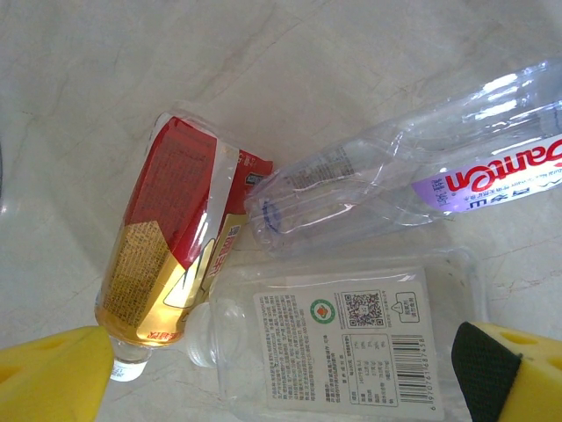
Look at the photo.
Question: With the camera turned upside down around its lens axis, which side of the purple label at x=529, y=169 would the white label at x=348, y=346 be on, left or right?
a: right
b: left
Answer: a

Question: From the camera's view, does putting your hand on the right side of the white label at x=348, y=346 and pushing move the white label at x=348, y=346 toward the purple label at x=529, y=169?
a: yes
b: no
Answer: b

